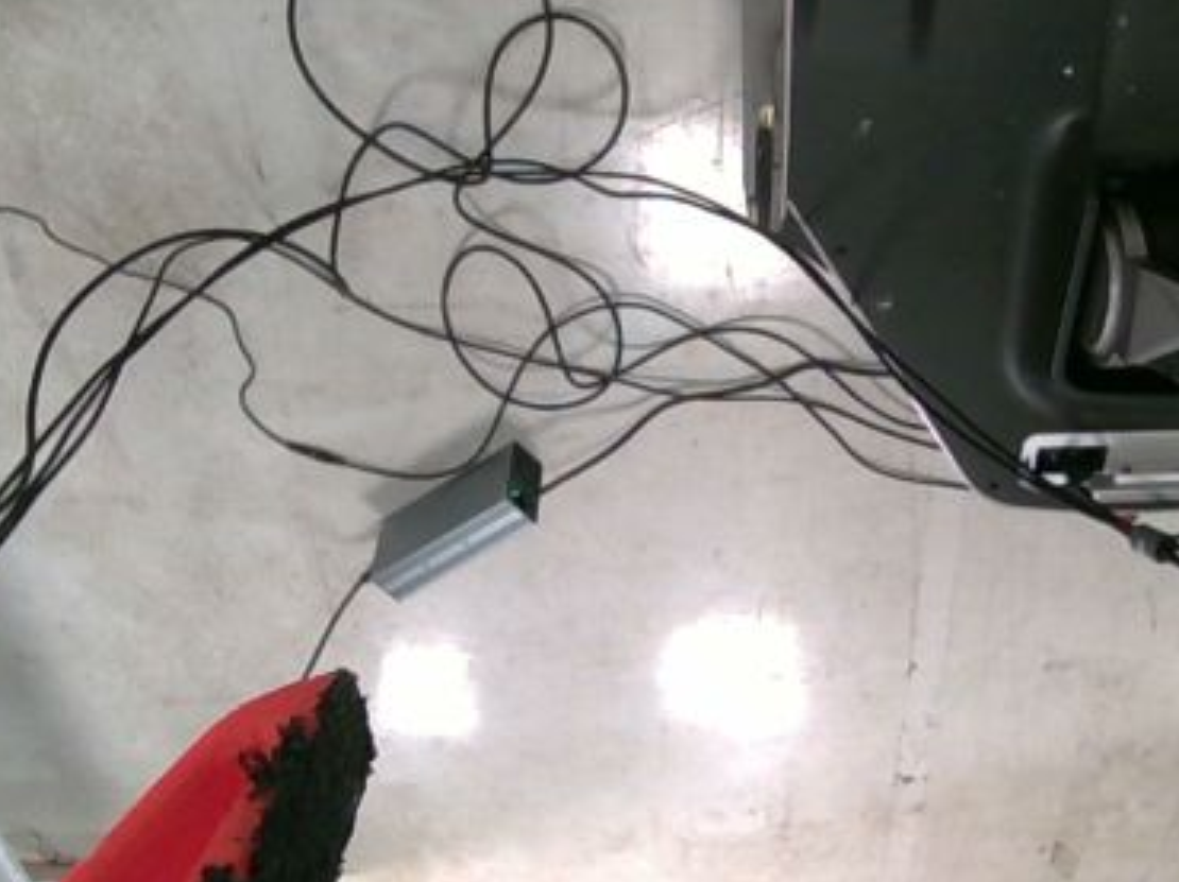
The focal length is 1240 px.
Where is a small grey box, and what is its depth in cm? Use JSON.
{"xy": [454, 530], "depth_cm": 137.5}
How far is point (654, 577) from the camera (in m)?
1.60
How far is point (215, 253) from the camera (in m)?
1.25
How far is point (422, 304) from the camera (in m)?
1.31
